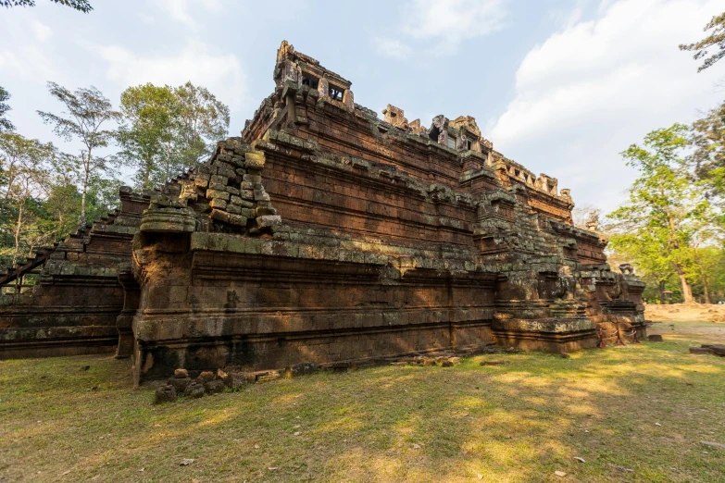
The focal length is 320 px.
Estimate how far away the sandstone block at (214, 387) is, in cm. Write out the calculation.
Edge pixels: (205, 389), (225, 384)
Actual size ~ 26.9 cm
Apparent size = sqrt((225 - 205)**2 + (389 - 384)**2) = 21 px
Depth = focal length * actual size / apparent size = 320 * 26.9 / 21 = 409.9 cm
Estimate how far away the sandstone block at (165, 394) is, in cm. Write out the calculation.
Edge pixels: (154, 395), (177, 395)
Actual size ~ 27.4 cm
Apparent size = 177 - 154 = 23 px
Depth = focal length * actual size / apparent size = 320 * 27.4 / 23 = 381.2 cm
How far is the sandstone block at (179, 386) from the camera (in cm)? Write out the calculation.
Edge pixels: (167, 382), (191, 381)
Actual size ~ 30.6 cm
Apparent size = sqrt((191 - 167)**2 + (382 - 381)**2) = 24 px
Depth = focal length * actual size / apparent size = 320 * 30.6 / 24 = 408.0 cm
